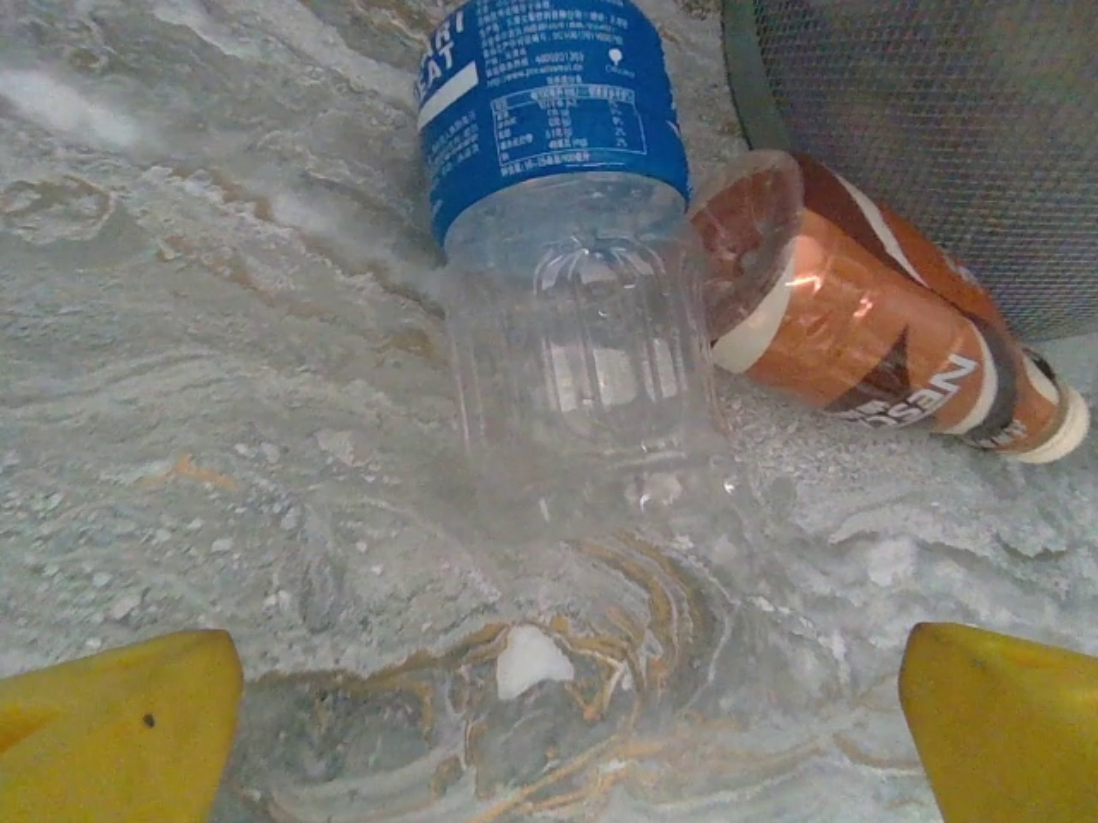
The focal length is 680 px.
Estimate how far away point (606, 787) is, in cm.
18.0
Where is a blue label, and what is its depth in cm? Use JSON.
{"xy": [532, 86], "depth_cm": 14.1}
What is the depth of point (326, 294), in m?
0.175
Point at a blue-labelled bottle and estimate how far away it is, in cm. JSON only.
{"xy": [555, 155], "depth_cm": 14.0}
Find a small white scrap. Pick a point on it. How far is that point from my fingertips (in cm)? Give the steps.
Where the fingertips would meet: at (566, 665), depth ≈ 9.3 cm
Small white scrap: at (532, 660), depth ≈ 17.8 cm
Ahead = object depth - fingertip depth = 17.8 - 9.3 = 8.5 cm
Right of the fingertips ≈ -0.8 cm
Down from the fingertips ≈ 3.1 cm
Distance = sqrt(ahead^2 + right^2 + down^2) = sqrt(8.5^2 + (-0.8)^2 + 3.1^2) = 9.1 cm
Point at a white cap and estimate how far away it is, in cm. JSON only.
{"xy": [1054, 453], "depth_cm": 23.6}
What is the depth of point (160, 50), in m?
0.170
